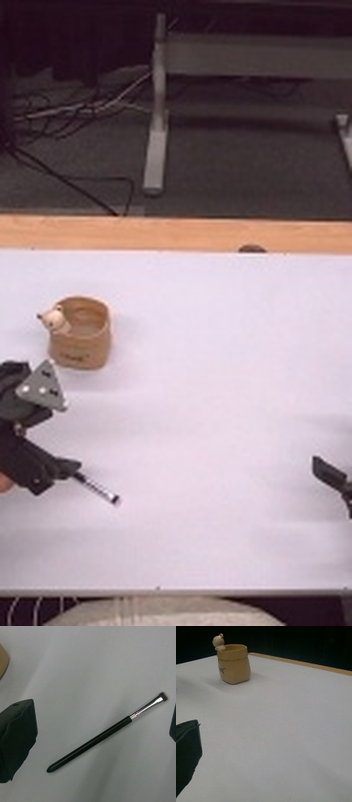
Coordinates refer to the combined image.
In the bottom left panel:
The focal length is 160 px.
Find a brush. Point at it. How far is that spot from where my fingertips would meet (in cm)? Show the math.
Where the fingertips would meet: pixel (106, 716), depth ~ 11.2 cm
Brush: pixel (109, 732), depth ~ 16.9 cm
Forward = object depth - fingertip depth = 16.9 - 11.2 = 5.7 cm
Right of the fingertips ~ 0.8 cm
Down from the fingertips ~ 1.8 cm
Distance = sqrt(forward**2 + right**2 + down**2) = sqrt(5.7**2 + 0.8**2 + 1.8**2) = 6.0 cm
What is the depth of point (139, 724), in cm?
17.3
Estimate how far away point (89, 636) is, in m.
0.196
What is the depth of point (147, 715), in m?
0.174
